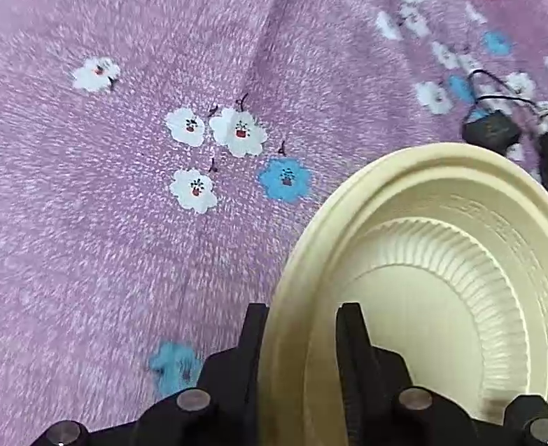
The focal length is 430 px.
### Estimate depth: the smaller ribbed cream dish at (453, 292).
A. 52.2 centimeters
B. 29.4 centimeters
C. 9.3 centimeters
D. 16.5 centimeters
D

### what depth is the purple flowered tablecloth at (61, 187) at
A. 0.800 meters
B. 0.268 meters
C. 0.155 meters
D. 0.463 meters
C

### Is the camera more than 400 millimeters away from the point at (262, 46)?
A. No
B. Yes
A

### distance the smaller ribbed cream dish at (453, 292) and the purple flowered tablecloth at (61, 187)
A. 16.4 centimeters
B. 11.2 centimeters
A

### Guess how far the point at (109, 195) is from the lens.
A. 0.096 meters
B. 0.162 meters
B

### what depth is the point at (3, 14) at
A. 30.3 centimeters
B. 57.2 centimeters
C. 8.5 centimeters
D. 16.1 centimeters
D

